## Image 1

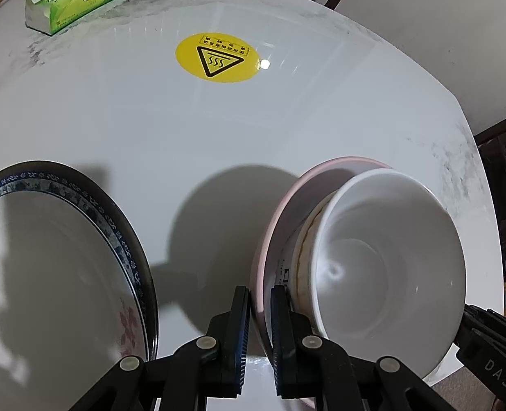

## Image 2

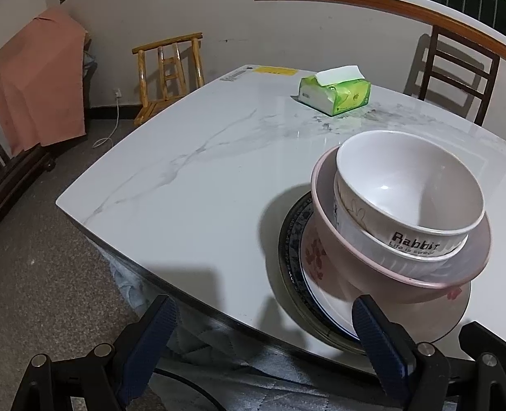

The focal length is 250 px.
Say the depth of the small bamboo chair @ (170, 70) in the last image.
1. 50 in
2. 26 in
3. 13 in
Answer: 1
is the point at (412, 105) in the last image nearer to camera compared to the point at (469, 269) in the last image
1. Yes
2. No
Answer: 2
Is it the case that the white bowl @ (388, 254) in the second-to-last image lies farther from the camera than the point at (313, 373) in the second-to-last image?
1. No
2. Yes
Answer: 2
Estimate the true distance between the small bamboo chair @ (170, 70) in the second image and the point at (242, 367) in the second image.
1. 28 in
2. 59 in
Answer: 2
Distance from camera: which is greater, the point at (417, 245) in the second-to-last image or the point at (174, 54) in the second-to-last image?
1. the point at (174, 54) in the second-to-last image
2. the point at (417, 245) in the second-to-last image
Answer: 1
